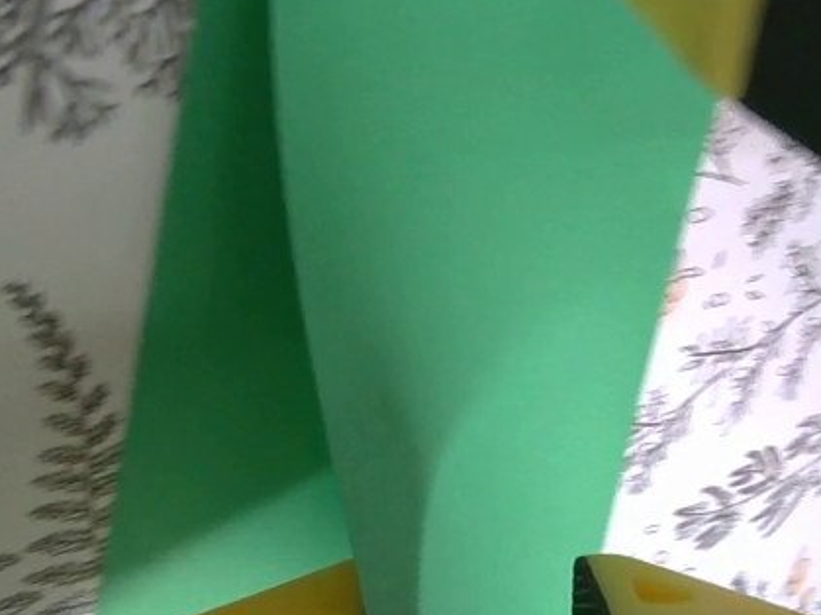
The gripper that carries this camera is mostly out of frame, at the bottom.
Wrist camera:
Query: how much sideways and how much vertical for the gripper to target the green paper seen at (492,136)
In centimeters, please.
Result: right by 0.1 centimeters; up by 4.6 centimeters
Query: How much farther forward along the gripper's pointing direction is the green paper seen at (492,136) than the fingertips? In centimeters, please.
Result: 4.3 centimeters
